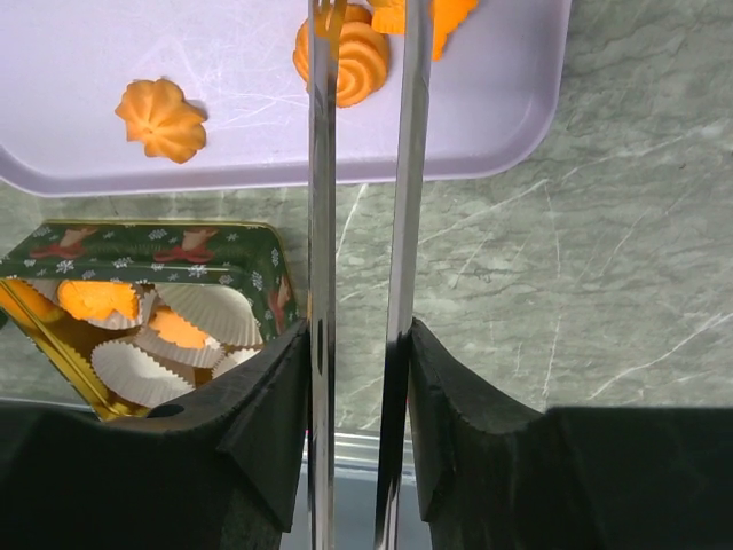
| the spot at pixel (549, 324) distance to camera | 11.6 in |
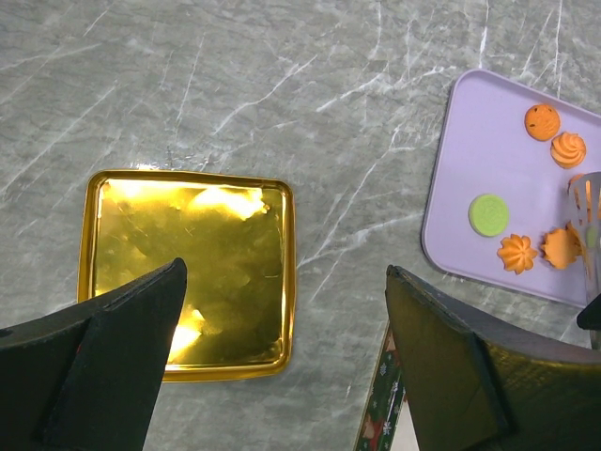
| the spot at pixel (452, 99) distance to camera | 15.2 in |
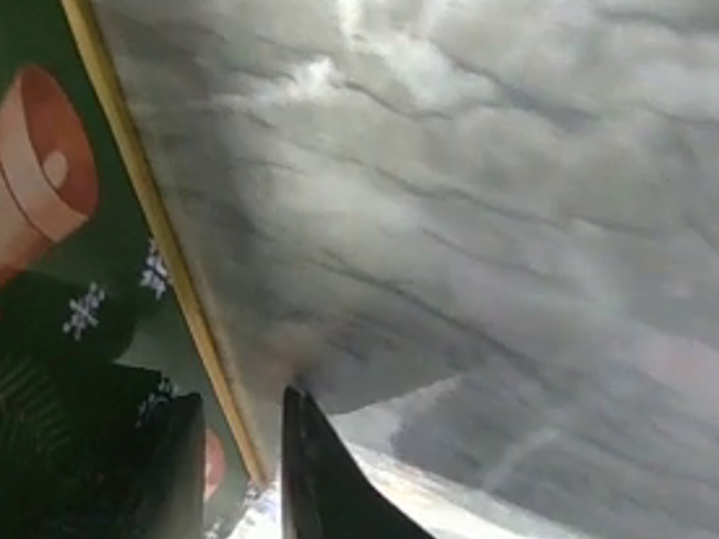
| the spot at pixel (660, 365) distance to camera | 3.5 in |
